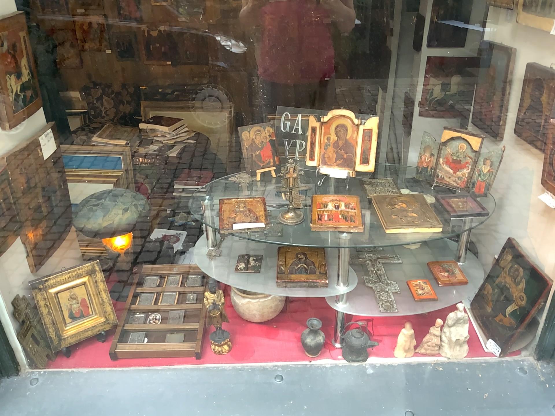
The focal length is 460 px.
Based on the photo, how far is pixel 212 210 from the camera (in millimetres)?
1376

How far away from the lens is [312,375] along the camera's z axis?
1.25 meters

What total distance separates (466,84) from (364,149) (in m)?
0.24

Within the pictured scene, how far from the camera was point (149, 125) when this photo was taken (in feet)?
3.16

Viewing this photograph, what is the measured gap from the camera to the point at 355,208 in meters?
1.27

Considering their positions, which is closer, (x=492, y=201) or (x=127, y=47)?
(x=127, y=47)

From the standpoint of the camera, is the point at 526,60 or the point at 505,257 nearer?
the point at 526,60

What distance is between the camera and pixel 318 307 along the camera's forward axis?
1543mm

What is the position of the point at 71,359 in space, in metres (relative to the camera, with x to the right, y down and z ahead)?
(-0.58, 0.43, 1.32)

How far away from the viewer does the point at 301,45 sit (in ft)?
2.91

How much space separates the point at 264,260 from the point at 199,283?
1.07 ft

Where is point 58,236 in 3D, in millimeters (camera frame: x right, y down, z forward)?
(-684, 89, 1474)

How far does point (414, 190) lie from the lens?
46.2 inches

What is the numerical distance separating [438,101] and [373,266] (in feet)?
2.18

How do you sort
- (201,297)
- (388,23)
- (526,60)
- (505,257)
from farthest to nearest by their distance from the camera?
1. (201,297)
2. (505,257)
3. (526,60)
4. (388,23)

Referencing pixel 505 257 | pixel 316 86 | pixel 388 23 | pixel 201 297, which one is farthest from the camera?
pixel 201 297

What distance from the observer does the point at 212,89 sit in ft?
3.06

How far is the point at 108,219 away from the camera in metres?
1.43

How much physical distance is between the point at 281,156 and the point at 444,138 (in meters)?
0.56

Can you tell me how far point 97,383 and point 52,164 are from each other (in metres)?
0.64

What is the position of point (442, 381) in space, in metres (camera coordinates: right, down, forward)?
(0.45, 0.46, 1.23)

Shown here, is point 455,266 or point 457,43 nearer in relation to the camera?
point 457,43

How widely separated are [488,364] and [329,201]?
0.62 meters
